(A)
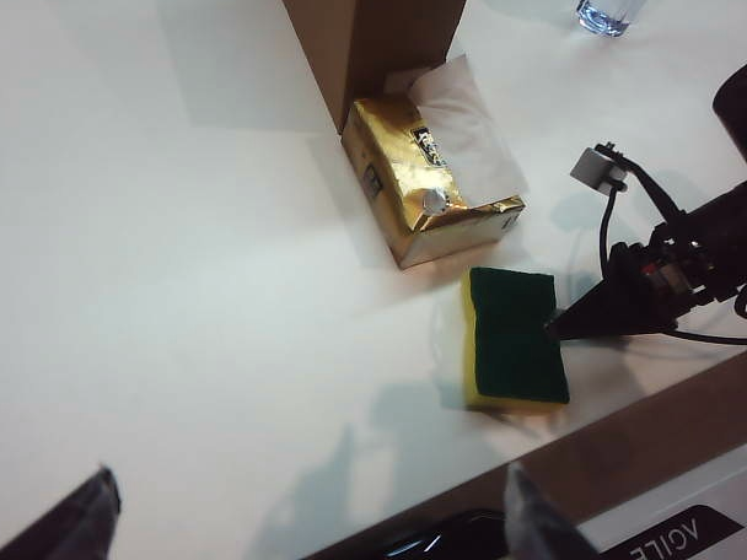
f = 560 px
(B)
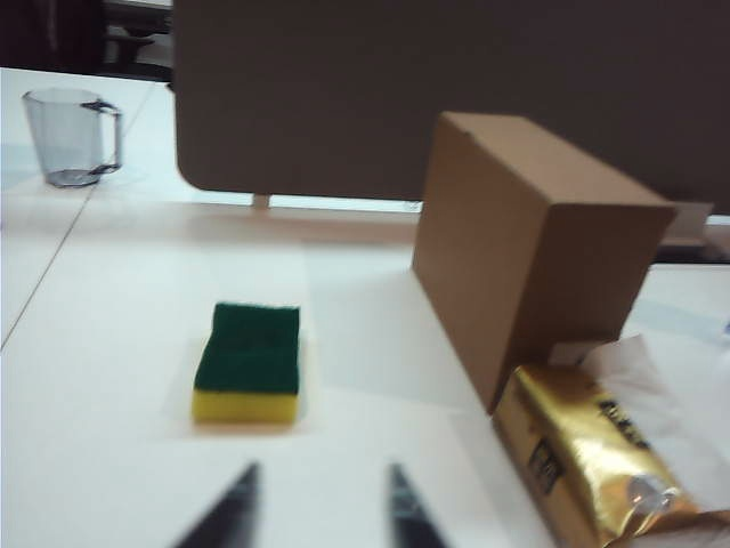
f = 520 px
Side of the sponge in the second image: left.
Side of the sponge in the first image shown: right.
